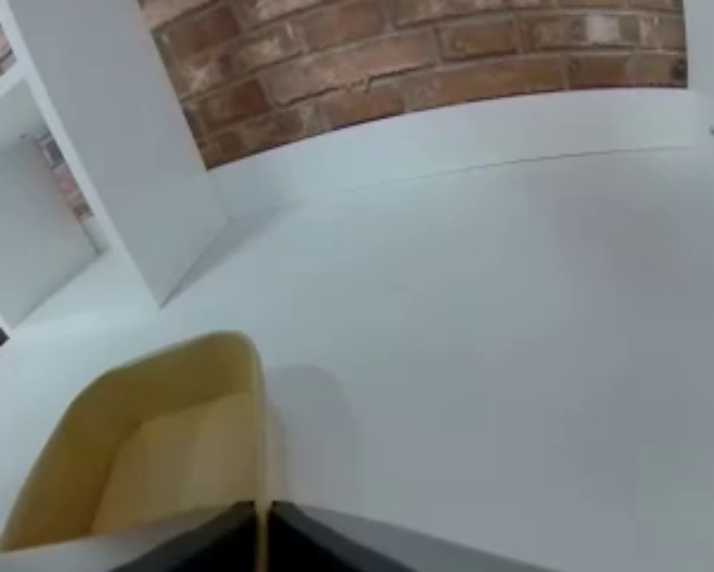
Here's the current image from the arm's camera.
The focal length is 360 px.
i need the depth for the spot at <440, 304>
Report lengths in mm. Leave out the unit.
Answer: 249
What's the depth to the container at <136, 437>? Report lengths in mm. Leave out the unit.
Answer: 161
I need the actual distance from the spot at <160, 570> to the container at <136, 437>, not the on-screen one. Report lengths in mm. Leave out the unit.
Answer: 140
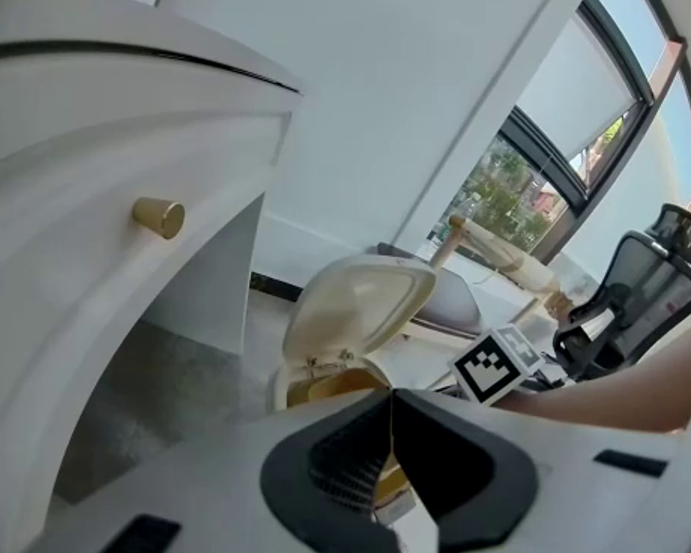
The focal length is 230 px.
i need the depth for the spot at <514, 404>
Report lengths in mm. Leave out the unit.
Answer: 165
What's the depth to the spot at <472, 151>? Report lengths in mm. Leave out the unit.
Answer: 587
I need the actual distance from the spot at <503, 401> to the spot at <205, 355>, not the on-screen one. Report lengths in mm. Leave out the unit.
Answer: 804
